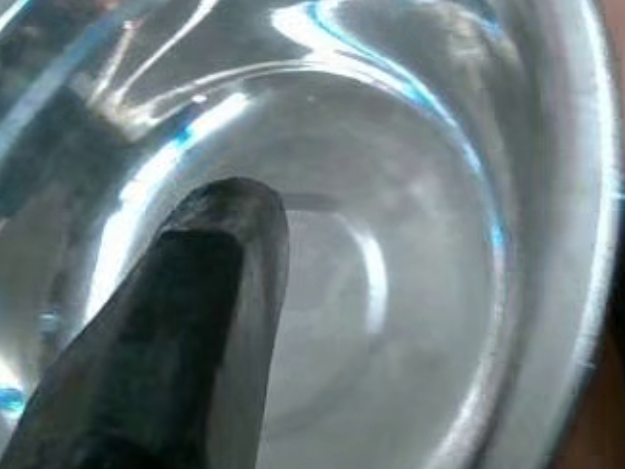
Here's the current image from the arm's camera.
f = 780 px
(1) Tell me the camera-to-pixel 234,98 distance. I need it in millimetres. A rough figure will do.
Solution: 159
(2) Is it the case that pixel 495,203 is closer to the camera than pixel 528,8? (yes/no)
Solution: No
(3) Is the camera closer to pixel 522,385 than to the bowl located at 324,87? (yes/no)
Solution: Yes
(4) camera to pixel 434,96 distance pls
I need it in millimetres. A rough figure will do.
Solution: 131
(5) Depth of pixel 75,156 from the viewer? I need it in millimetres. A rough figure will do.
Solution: 164
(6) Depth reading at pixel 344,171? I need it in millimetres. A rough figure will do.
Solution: 141
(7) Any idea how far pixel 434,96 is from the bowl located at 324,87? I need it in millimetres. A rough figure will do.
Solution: 25
